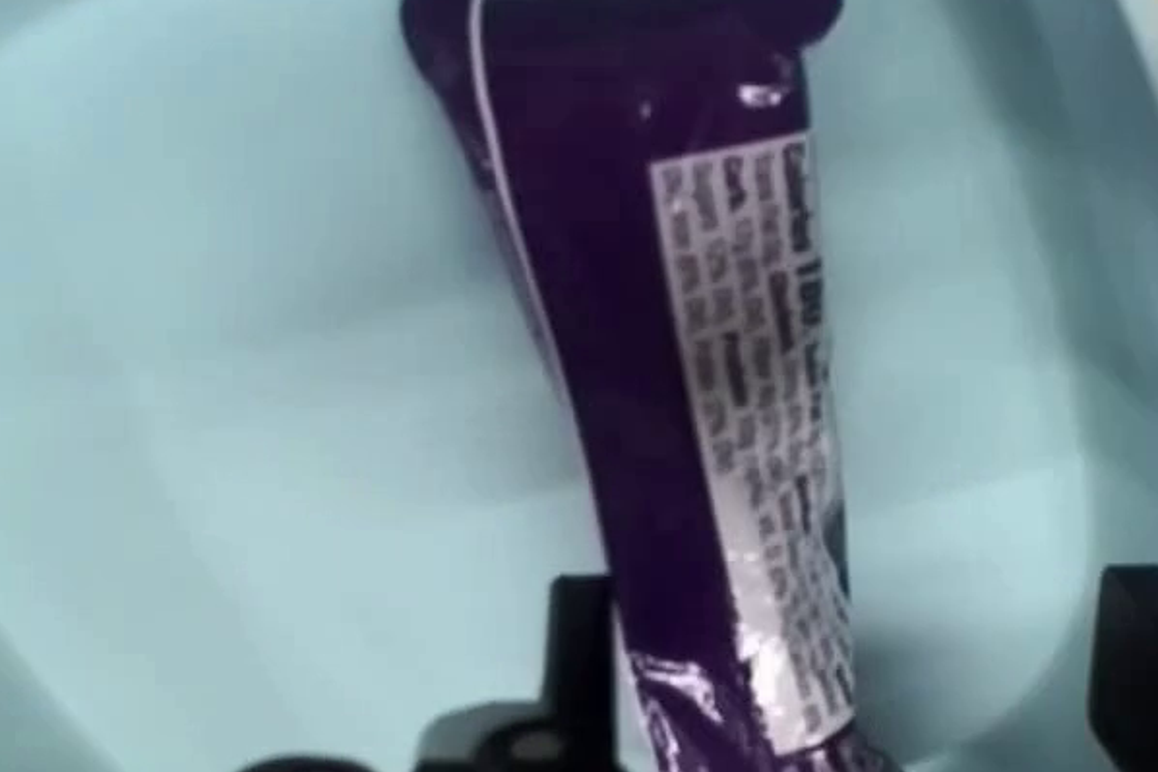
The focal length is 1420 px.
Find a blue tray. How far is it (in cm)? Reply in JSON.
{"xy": [86, 434], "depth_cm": 19.2}
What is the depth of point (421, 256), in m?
0.176
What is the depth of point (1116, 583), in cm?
16.2
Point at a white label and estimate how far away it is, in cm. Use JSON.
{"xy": [731, 192], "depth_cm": 14.5}
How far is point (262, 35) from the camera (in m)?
0.162
